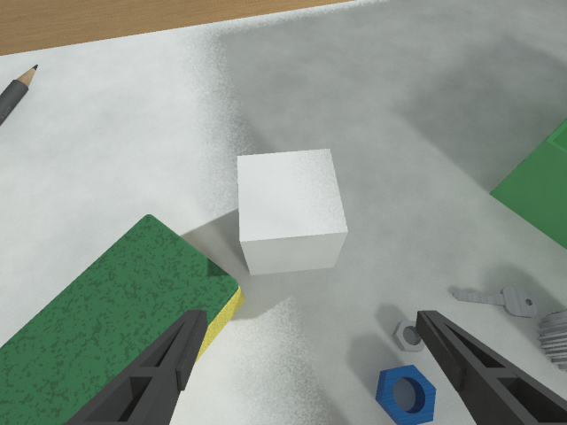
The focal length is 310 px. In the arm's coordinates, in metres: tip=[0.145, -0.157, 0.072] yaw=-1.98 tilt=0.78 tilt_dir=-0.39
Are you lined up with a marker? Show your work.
Marker: pixel (15, 93)
Where the gripper would land, going straight down: (300, 346)
Error right in the image ≈ -0.253 m
Error up in the image ≈ 0.209 m
Image right, in the arm's axes = (cos(yaw), sin(yaw)) = (cos(-1.98), sin(-1.98)) = (-0.398, -0.917)
Image up, in the arm's axes = (-sin(yaw), cos(yaw)) = (0.917, -0.398)
Move = error right * image right + error up * image up = -0.253 * (-0.398, -0.917) + 0.209 * (0.917, -0.398) = (0.292, 0.149) m
Goal = tip + move = (0.145, -0.157) + (0.292, 0.149) = (0.437, -0.008) m
Length of the move = sqrt(0.292^2 + 0.149^2) = 0.328 m
Lined up (within 0.02 m)? 0.328 >= 0.02, so no
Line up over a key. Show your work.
Key: pixel (505, 299)
Where the gripper would land, going straight down: (300, 346)
Error right in the image ≈ 0.128 m
Error up in the image ≈ 0.028 m
Image right, in the arm's axes = (cos(yaw), sin(yaw)) = (cos(-1.98), sin(-1.98)) = (-0.398, -0.917)
Image up, in the arm's axes = (-sin(yaw), cos(yaw)) = (0.917, -0.398)
Move = error right * image right + error up * image up = 0.128 * (-0.398, -0.917) + 0.028 * (0.917, -0.398) = (-0.025, -0.129) m
Goal = tip + move = (0.145, -0.157) + (-0.025, -0.129) = (0.120, -0.286) m
Length of the move = sqrt((-0.025)^2 + (-0.129)^2) = 0.131 m
Lined up already (within 0.02 m)? 0.131 >= 0.02, so no
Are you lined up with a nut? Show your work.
Nut: pixel (401, 340)
Where the gripper would land, going straight down: (300, 346)
Error right in the image ≈ 0.057 m
Error up in the image ≈ 0.003 m
Image right, in the arm's axes = (cos(yaw), sin(yaw)) = (cos(-1.98), sin(-1.98)) = (-0.398, -0.917)
Image up, in the arm's axes = (-sin(yaw), cos(yaw)) = (0.917, -0.398)
Move = error right * image right + error up * image up = 0.057 * (-0.398, -0.917) + 0.003 * (0.917, -0.398) = (-0.020, -0.053) m
Goal = tip + move = (0.145, -0.157) + (-0.020, -0.053) = (0.125, -0.210) m
Length of the move = sqrt((-0.020)^2 + (-0.053)^2) = 0.057 m
Lined up (within 0.02 m)? 0.057 >= 0.02, so no
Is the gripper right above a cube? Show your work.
Cube: pixel (290, 212)
Where the gripper would land, going straight down: (300, 346)
Error right in the image ≈ -0.007 m
Error up in the image ≈ 0.061 m
Image right, in the arm's axes = (cos(yaw), sin(yaw)) = (cos(-1.98), sin(-1.98)) = (-0.398, -0.917)
Image up, in the arm's axes = (-sin(yaw), cos(yaw)) = (0.917, -0.398)
Move = error right * image right + error up * image up = -0.007 * (-0.398, -0.917) + 0.061 * (0.917, -0.398) = (0.059, -0.018) m
Goal = tip + move = (0.145, -0.157) + (0.059, -0.018) = (0.204, -0.175) m
Length of the move = sqrt(0.059^2 + (-0.018)^2) = 0.062 m
Lined up (within 0.02 m)? 0.062 >= 0.02, so no
